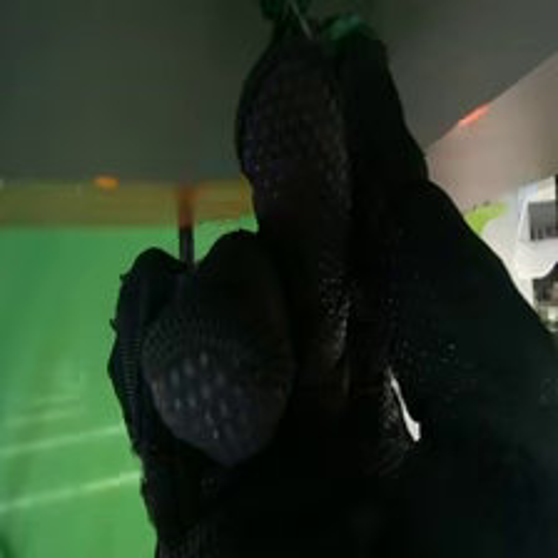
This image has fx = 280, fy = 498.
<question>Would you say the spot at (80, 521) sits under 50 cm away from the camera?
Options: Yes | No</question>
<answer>No</answer>
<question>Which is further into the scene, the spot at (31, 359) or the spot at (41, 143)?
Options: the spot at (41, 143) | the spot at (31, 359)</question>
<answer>the spot at (31, 359)</answer>
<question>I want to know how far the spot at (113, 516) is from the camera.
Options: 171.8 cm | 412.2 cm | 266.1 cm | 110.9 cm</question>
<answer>110.9 cm</answer>
